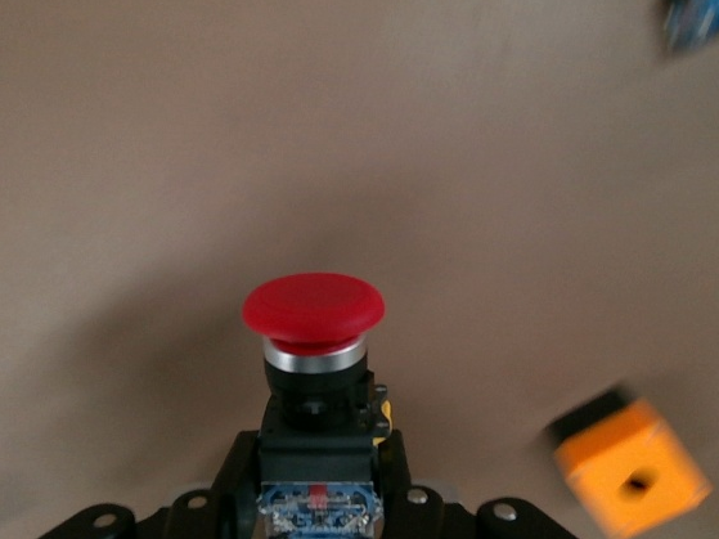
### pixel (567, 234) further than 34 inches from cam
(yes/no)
no

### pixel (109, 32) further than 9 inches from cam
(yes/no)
yes

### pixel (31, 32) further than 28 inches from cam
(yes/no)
no

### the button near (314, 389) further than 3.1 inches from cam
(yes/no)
yes

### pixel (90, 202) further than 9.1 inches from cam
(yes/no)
yes

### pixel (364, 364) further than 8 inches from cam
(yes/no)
no

